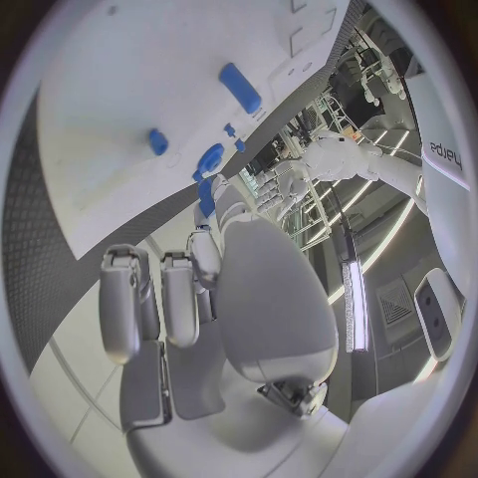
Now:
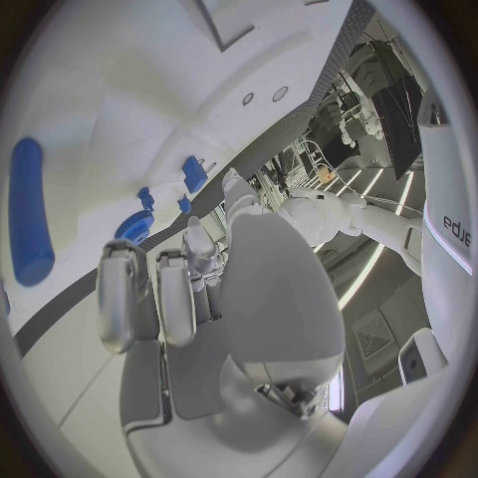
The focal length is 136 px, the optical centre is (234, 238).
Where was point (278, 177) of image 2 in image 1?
[302, 133]
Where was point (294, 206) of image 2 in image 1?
[320, 142]
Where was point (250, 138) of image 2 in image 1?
[285, 95]
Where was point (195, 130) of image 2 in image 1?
[260, 88]
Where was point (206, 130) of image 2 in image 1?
[265, 89]
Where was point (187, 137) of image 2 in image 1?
[256, 92]
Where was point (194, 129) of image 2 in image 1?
[260, 88]
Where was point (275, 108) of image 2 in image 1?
[302, 74]
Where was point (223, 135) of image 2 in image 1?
[272, 93]
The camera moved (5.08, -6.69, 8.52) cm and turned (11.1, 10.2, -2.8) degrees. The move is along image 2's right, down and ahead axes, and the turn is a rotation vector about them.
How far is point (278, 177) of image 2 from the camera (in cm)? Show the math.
Same point in image 1: (302, 133)
Lens distortion: too large to triangulate
Depth ≈ 73.0 cm
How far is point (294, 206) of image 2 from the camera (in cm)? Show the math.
Same point in image 1: (320, 142)
Lens distortion: too large to triangulate
Depth ≈ 20.3 cm
